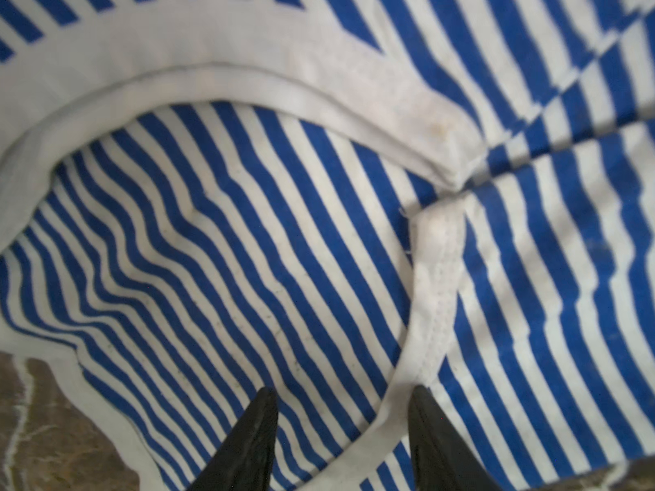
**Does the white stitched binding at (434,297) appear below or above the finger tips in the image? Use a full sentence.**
In the image, the white stitched binding at (434,297) is above the finger tips.

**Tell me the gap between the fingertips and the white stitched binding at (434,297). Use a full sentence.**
From the fingertips, the distance to the white stitched binding at (434,297) comes to 1.9 in.

